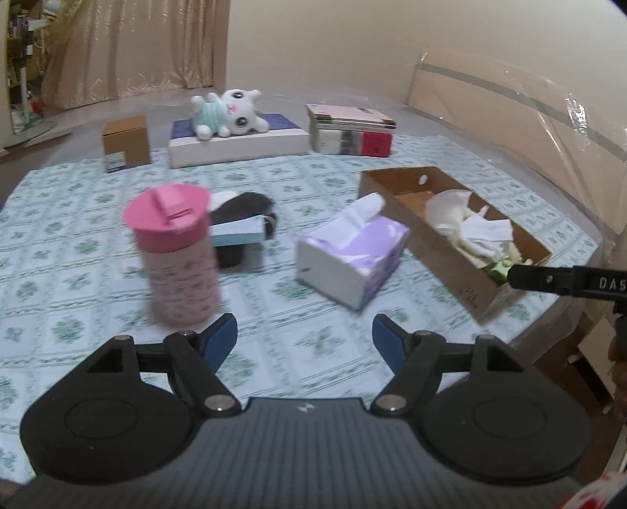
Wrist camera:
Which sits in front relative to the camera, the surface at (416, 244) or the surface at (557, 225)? the surface at (416, 244)
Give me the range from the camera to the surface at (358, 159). about 764 millimetres
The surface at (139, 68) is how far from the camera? about 1578 millimetres
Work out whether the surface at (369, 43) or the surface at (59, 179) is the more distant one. the surface at (369, 43)
